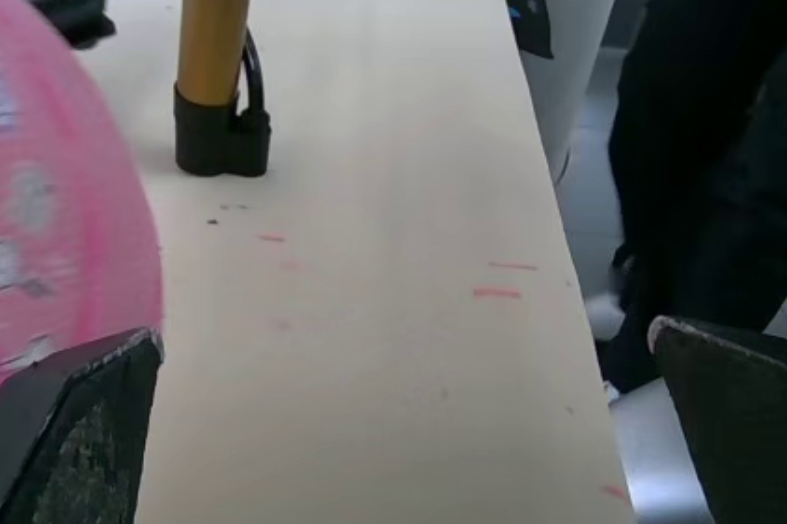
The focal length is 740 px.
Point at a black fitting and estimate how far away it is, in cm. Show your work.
Pixel: (217, 142)
Edge pixels: (176, 131), (269, 131)
Size in the image = 269 - 176 = 93 px
True size ≈ 4.3 cm
Distance from the camera = focal length * true size / size in the image = 740 * 4.3 / 93 = 34.2 cm
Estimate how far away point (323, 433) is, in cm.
25.0
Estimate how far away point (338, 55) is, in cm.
48.8
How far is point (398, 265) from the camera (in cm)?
32.4
